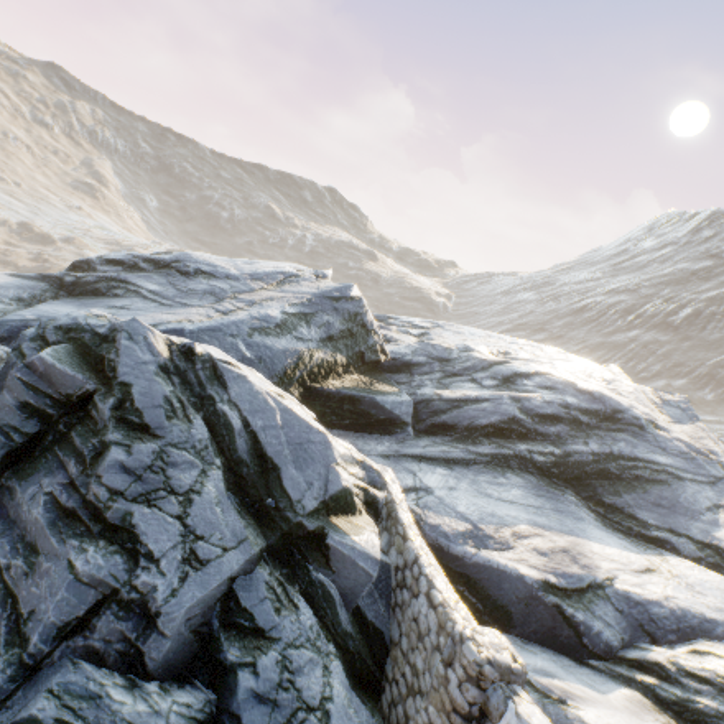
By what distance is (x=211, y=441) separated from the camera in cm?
829

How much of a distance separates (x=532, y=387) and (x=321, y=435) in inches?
414

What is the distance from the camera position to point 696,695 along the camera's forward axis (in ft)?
29.6

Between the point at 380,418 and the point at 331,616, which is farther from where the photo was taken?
the point at 380,418

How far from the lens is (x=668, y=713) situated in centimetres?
884

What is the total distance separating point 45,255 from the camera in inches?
2436

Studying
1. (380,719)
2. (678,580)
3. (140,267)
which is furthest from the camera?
(140,267)

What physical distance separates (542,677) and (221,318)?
372 inches

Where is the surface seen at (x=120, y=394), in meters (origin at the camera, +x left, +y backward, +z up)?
(3.78, -8.04, -0.50)

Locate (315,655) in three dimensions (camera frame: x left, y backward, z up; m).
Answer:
(0.69, -7.57, -4.14)

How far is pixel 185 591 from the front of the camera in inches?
263

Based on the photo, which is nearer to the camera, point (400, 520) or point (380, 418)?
point (400, 520)

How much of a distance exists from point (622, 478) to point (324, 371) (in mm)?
9349

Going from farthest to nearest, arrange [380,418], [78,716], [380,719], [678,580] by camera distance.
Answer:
[380,418]
[678,580]
[380,719]
[78,716]

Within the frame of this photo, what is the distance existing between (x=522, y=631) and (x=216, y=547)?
251 inches

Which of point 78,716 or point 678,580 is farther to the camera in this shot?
point 678,580

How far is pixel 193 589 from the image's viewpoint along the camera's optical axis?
674cm

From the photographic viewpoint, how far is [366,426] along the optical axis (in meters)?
14.9

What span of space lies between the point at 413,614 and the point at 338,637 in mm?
1223

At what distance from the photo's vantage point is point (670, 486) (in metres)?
16.2

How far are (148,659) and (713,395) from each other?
87.1m

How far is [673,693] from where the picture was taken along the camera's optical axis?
9012 millimetres

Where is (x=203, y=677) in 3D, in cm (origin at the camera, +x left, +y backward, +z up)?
(208, -687, -407)
